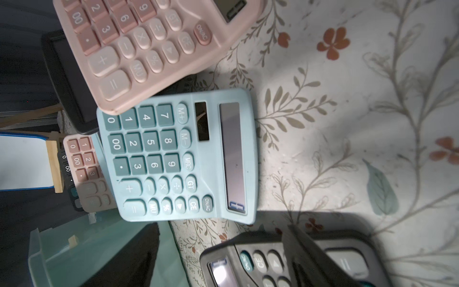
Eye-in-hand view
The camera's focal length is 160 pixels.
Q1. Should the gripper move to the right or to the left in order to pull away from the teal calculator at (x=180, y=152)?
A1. right

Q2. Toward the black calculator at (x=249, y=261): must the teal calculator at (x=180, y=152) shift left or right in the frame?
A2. right

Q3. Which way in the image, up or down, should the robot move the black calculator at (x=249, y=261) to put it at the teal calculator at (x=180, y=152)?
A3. up

